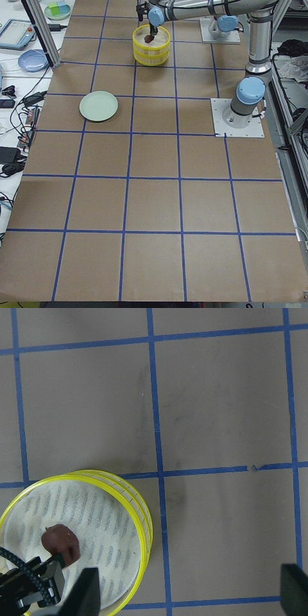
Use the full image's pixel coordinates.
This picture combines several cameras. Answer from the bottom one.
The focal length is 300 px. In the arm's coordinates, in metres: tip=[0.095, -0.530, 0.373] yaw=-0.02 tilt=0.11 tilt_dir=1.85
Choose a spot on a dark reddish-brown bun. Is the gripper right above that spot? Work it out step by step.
Dark reddish-brown bun: pixel (62, 542)
Where the gripper would land: (180, 497)
Offset right in the picture ≈ -0.168 m
Offset up in the picture ≈ -0.048 m
Picture right, in the arm's axes = (cos(yaw), sin(yaw)) = (cos(-0.02), sin(-0.02)) = (1.000, -0.020)
Picture up, in the arm's axes = (-sin(yaw), cos(yaw)) = (0.020, 1.000)
Move = offset right × picture right + offset up × picture up = -0.168 × (1.000, -0.020) + (-0.048) × (0.020, 1.000) = (-0.169, -0.045) m
Target = tip + move = (0.095, -0.530) + (-0.169, -0.045) = (-0.074, -0.575) m
Length of the move = √((-0.169)² + (-0.045)²) = 0.175 m
Lined up (within 0.02 m)? 0.175 ≥ 0.02, so no
